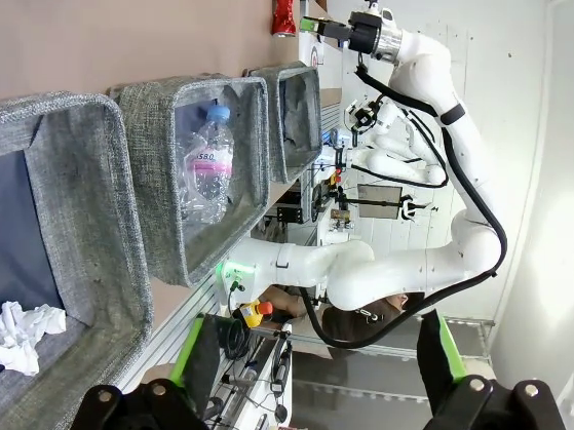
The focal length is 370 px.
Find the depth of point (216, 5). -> 51.2 cm.
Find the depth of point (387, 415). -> 271.8 cm.
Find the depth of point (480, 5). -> 259.6 cm.
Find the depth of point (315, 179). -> 195.6 cm.
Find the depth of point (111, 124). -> 24.8 cm.
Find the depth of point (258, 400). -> 102.3 cm.
